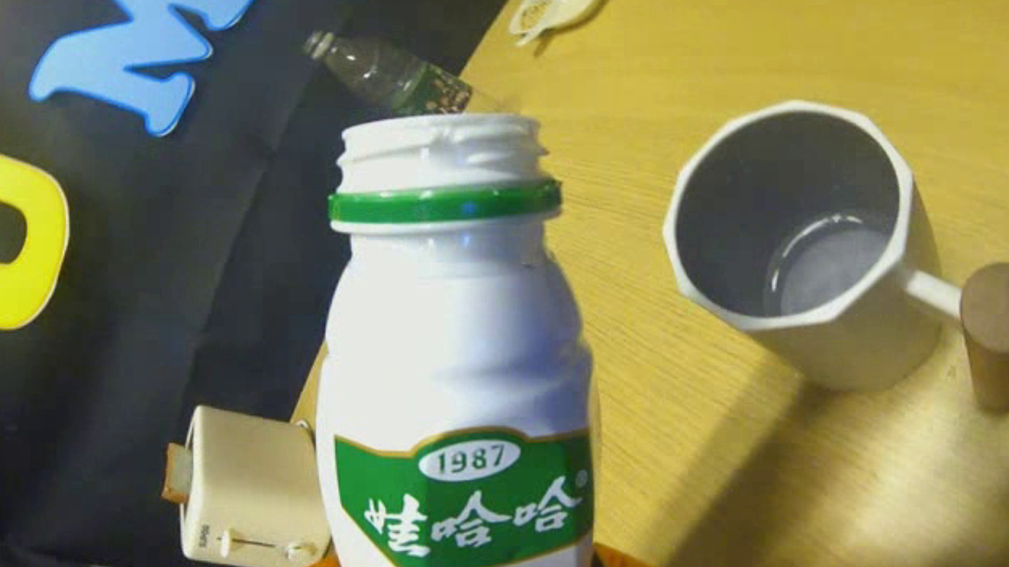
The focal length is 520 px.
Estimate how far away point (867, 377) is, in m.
0.156
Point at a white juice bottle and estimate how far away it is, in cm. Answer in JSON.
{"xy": [456, 424], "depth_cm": 8.0}
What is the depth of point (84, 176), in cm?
55.0
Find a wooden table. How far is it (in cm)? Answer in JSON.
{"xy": [888, 521], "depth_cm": 15.1}
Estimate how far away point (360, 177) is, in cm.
8.2
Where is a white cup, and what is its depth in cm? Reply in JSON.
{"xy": [805, 239], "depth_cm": 18.5}
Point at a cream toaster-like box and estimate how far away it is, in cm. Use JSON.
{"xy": [244, 488], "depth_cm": 43.6}
